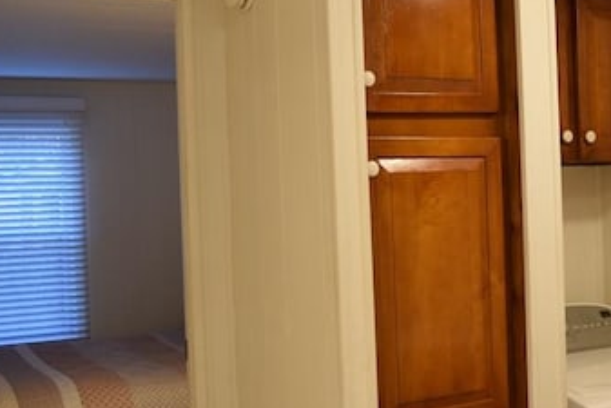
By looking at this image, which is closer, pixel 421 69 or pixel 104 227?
pixel 421 69

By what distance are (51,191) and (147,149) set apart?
71 centimetres

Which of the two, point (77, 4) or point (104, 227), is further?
point (104, 227)

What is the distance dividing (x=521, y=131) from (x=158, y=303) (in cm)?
456

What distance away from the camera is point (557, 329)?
2.34 meters

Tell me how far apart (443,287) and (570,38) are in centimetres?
101

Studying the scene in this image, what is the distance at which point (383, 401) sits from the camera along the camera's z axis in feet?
7.24

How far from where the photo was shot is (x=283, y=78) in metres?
2.36

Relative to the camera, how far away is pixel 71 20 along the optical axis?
420 cm

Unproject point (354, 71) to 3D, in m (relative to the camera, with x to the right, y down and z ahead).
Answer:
(0.12, -0.31, 2.11)

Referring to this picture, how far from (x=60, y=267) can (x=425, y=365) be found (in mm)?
4464

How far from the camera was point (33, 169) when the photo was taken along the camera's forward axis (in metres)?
6.19

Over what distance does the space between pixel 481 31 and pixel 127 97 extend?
4.42 m

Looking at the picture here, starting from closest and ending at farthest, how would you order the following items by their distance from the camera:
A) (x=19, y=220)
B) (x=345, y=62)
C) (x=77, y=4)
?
(x=345, y=62)
(x=77, y=4)
(x=19, y=220)

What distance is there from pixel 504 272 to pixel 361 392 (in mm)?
531

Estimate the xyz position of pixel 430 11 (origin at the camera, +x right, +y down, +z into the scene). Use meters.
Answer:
(0.32, -0.49, 2.26)

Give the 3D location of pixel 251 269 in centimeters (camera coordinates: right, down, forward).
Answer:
(-16, 19, 265)

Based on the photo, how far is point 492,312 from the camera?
232 centimetres

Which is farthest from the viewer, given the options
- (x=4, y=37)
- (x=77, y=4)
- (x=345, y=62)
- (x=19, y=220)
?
(x=19, y=220)

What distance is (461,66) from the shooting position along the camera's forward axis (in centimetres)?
230

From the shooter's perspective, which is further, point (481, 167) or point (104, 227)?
point (104, 227)

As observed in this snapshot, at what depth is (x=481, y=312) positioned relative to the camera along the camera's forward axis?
2314 millimetres

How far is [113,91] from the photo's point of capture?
6.37 meters
